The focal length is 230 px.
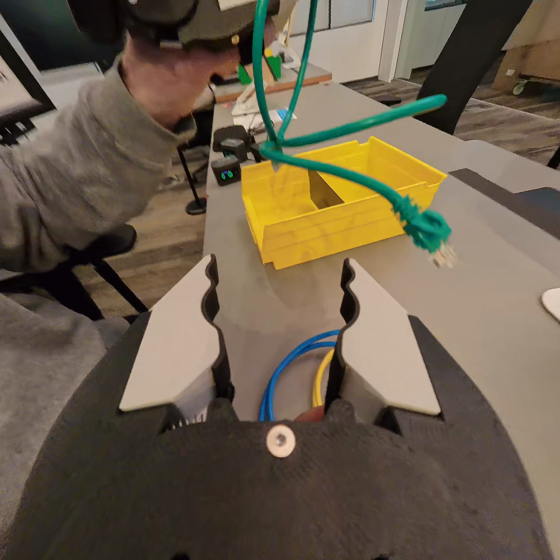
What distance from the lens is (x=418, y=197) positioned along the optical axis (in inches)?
14.17

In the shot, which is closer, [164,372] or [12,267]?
[164,372]

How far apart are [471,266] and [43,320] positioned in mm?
549

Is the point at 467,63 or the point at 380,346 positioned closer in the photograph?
the point at 380,346

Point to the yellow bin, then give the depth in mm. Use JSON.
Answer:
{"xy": [333, 230], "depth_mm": 363}

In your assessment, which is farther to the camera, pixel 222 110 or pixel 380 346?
pixel 222 110

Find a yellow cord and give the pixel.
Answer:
[318,378]

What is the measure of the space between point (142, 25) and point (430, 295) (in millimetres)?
397

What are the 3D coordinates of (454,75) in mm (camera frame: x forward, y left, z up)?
(929, -691, 810)

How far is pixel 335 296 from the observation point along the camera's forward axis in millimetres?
351

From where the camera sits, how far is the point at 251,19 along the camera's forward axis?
158mm

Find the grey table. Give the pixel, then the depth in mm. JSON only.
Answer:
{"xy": [454, 333], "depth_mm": 289}

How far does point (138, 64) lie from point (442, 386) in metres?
0.290

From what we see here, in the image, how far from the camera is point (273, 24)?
0.181 m

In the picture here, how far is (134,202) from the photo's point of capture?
280mm

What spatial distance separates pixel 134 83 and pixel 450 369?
0.967 ft

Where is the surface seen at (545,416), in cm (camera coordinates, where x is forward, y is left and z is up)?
(22.3, -25.2, -12.9)

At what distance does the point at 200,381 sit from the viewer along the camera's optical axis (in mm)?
66

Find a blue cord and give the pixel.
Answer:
(278,375)

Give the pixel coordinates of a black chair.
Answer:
(100,251)

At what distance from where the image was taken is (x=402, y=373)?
68mm

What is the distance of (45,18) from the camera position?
7.512 ft
